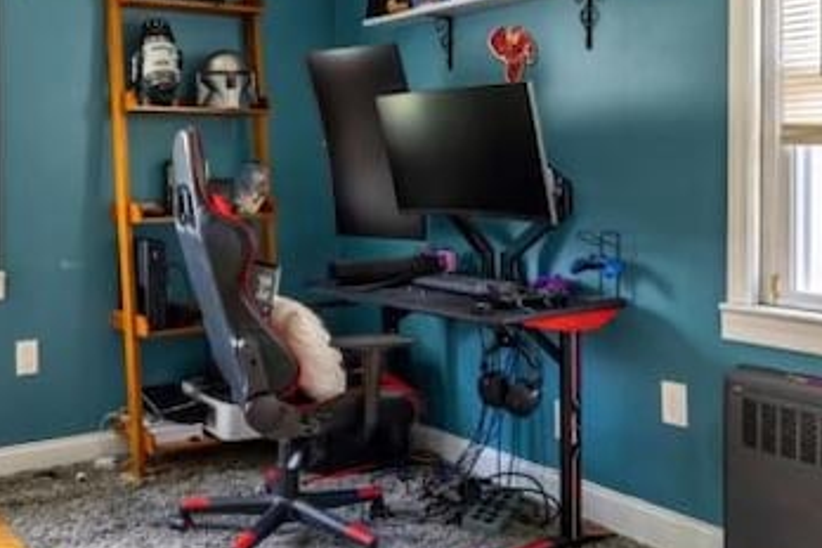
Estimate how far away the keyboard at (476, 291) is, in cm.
304.9
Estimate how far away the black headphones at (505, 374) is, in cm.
310.2
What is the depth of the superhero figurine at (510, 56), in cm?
327.7
